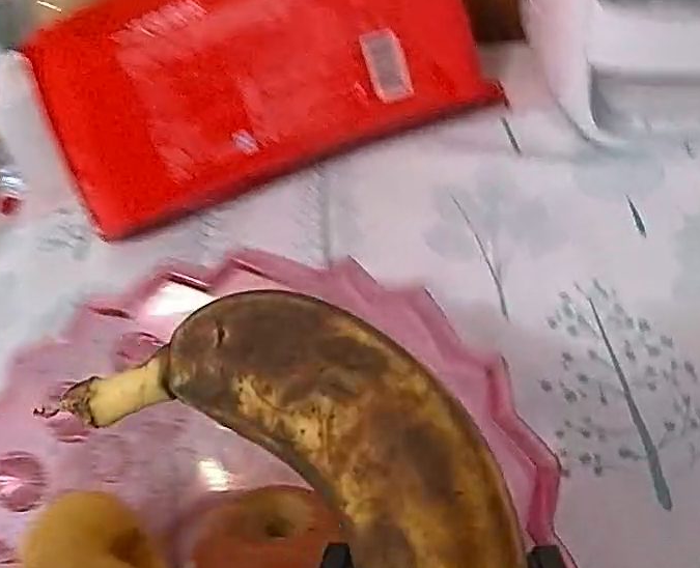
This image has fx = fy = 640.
What's the as-the-crow-flies distance from the banana seen at (409,513) to point (137,307)? In millimetres, please. No need to be exact. Spell it out.
=> Two hundred twenty-three millimetres
Tell me how far it is between point (7,469) and point (91,2). In millimetres, please. No need to be exact. Spell it out.
=> Two hundred sixty-five millimetres
Check whether the distance from the camera to the banana seen at (409,513) is below 44 millimetres. Yes or no?
=> No
Give me the depth of point (339,363). In millimetres, please. No need to be exact. Spell it out.
=> One hundred eighteen millimetres
